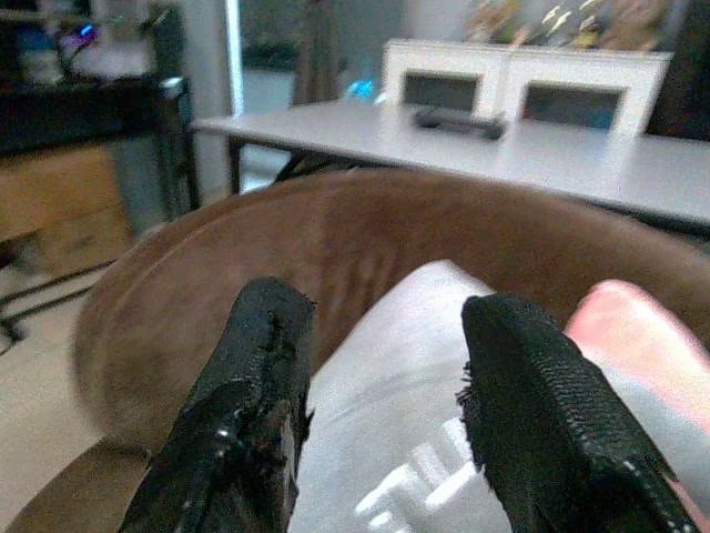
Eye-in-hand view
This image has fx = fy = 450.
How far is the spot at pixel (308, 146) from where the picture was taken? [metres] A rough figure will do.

0.82m

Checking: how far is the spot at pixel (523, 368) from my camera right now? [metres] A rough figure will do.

0.07m

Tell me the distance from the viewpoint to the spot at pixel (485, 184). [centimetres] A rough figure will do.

59cm

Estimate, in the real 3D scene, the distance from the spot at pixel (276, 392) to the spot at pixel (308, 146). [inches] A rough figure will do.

31in

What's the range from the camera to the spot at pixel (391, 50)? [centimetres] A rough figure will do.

129cm

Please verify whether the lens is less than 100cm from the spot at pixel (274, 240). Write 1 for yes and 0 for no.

1

